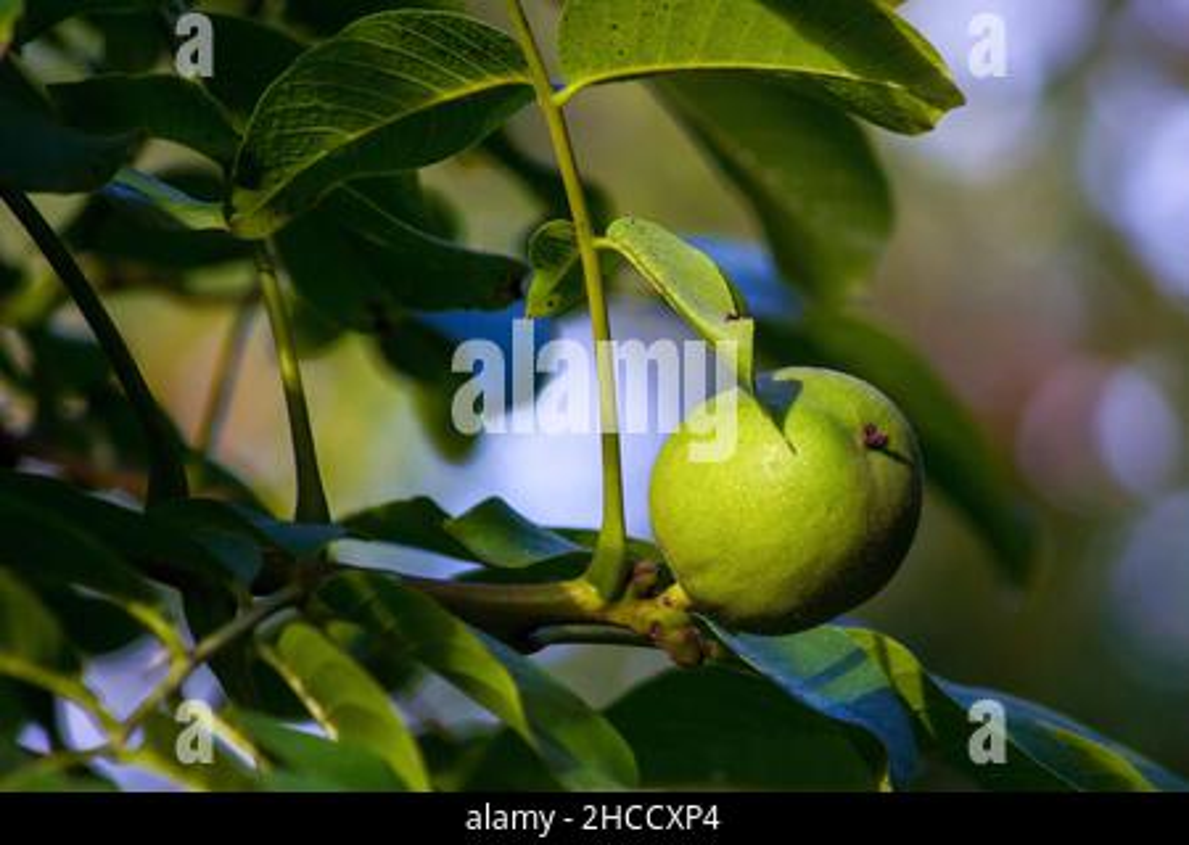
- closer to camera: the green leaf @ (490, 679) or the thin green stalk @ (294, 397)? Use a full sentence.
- Comparing the green leaf @ (490, 679) with the thin green stalk @ (294, 397), the nearer to the camera is the green leaf.
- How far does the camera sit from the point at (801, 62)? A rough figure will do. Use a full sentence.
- The depth at the point at (801, 62) is 48 centimeters.
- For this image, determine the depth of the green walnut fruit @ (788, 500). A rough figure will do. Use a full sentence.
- The estimated depth of the green walnut fruit @ (788, 500) from the camera is 46 centimeters.
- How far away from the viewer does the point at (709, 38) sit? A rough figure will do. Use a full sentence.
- From where the picture was taken, the point at (709, 38) is about 48 centimeters away.
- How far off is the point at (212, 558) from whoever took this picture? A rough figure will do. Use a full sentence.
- The range from the camera to the point at (212, 558) is 46 centimeters.
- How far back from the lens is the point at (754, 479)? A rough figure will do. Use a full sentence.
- Seen from the camera, the point at (754, 479) lies at a depth of 46 centimeters.
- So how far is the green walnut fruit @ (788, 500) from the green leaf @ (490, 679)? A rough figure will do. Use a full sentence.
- Taking depth into account, the green walnut fruit @ (788, 500) and the green leaf @ (490, 679) are 6 centimeters apart.
